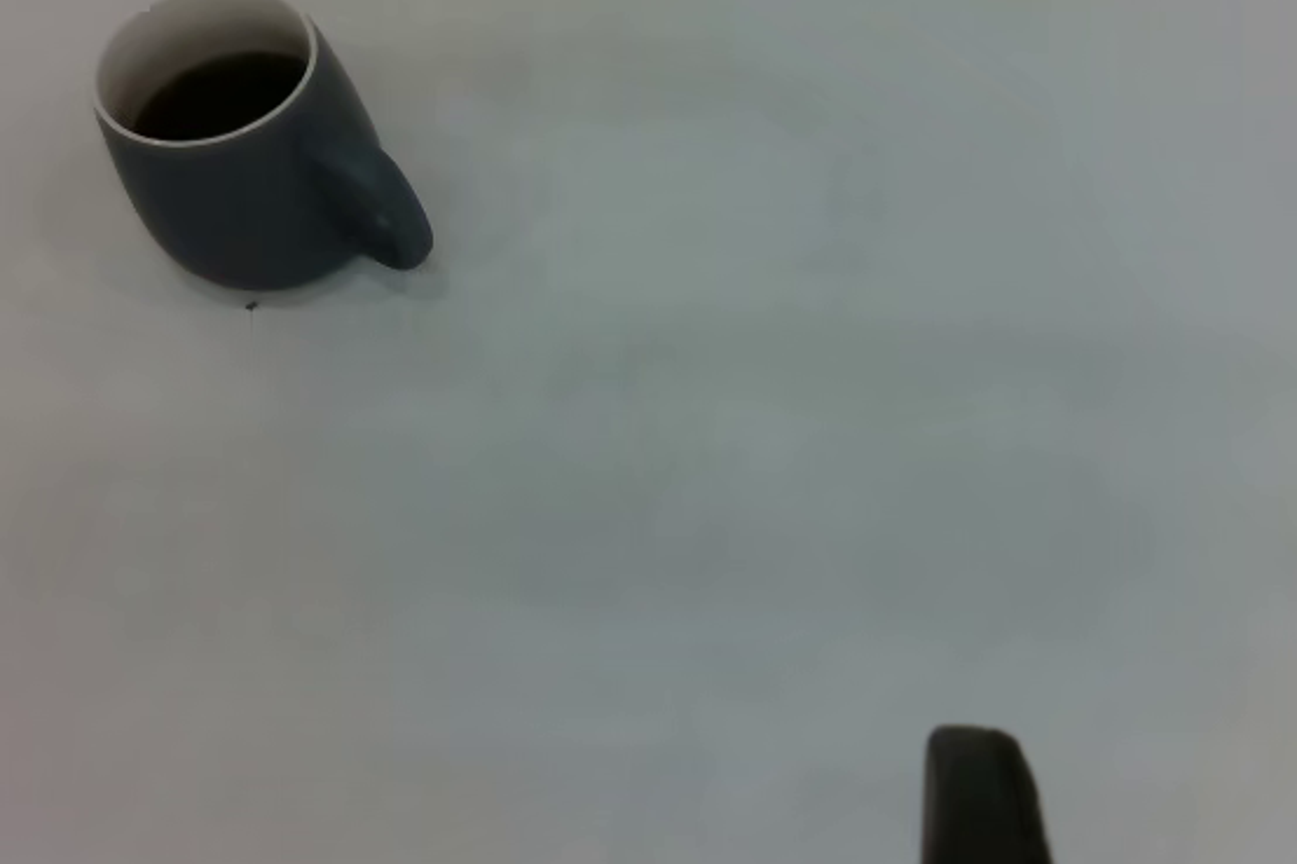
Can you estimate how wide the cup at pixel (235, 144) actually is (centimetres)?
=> approx. 9.4 centimetres
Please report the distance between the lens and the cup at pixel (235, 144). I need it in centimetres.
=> approx. 49.9 centimetres
